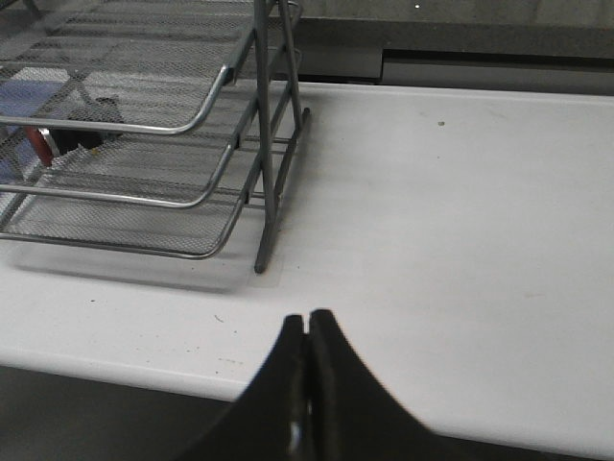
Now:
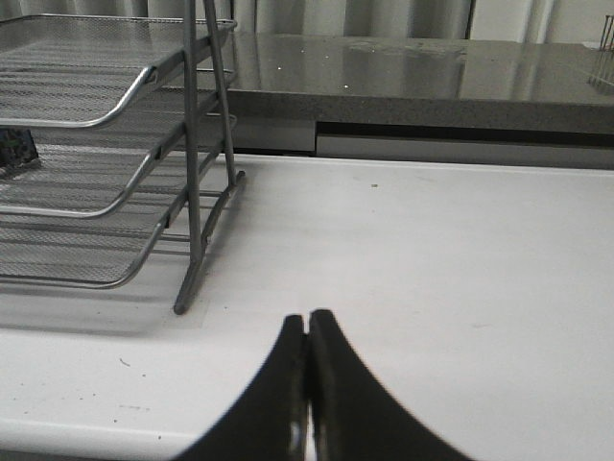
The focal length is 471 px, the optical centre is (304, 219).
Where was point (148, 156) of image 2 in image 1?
[228, 147]
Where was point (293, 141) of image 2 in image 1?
[358, 68]
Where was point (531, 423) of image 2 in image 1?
[565, 395]
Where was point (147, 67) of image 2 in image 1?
[225, 66]
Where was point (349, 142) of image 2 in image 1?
[418, 69]
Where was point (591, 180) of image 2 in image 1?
out of view
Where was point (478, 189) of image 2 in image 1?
[552, 128]
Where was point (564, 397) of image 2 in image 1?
[601, 372]
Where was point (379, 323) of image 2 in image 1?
[436, 288]
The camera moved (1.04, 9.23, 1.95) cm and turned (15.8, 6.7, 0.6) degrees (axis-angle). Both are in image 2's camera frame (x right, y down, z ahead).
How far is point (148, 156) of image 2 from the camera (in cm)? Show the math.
In image 1: (228, 147)
Lens distortion: small
Corrected for the turn = (228, 147) rotated by (-15.8, -6.7, -0.6) degrees = (170, 279)
Parallax in y = 279 − 156 = 123 px
Pixels from centre = 279 − 219 = 60 px
Depth = (focal length × move down − pixels from centre × move ahead) ÷ parallax = (471 × 9.23 − 60 × 1.95) ÷ 123 = (4347.33 − 117) ÷ 123 = 4230.33 ÷ 123 = 34.4 cm
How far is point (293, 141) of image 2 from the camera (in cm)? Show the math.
In image 1: (358, 68)
Lens distortion: small
Corrected for the turn = (358, 68) rotated by (-15.8, -6.7, -0.6) degrees = (300, 203)
Parallax in y = 203 − 141 = 62 px
Pixels from centre = 203 − 219 = -16 px
Depth = (focal length × move down − pixels from centre × move ahead) ÷ parallax = (471 × 9.23 − (-16) × 1.95) ÷ 62 = (4347.33 − (-31.2)) ÷ 62 = 4378.53 ÷ 62 = 70.6 cm
